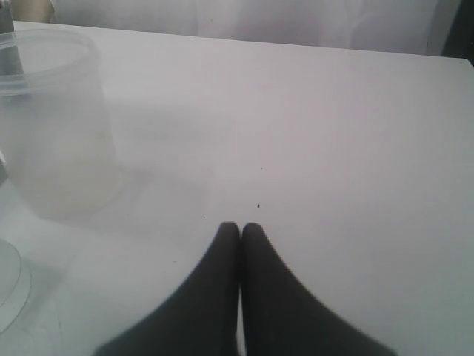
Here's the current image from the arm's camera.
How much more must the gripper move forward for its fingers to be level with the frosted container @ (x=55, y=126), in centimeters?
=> 15.5 centimeters
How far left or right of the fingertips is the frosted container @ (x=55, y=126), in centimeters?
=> left 12.9 centimeters
